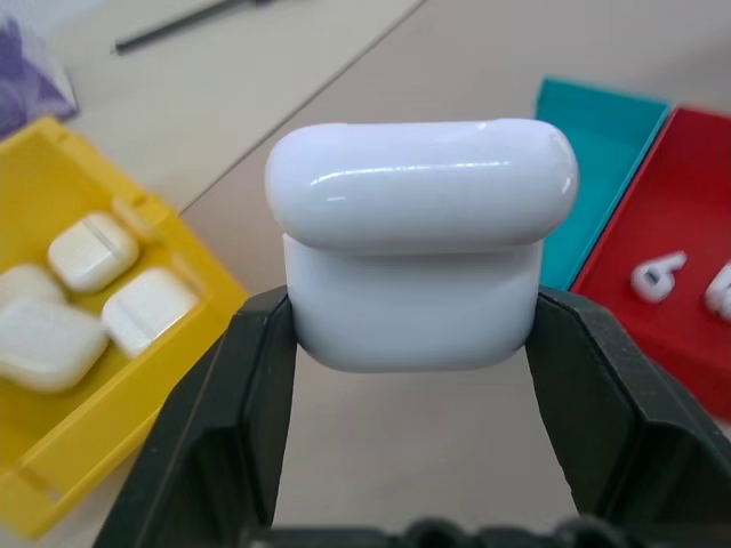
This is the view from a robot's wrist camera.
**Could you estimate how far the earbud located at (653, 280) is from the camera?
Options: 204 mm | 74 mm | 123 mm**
204 mm

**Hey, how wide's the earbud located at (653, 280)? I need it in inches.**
0.6 in

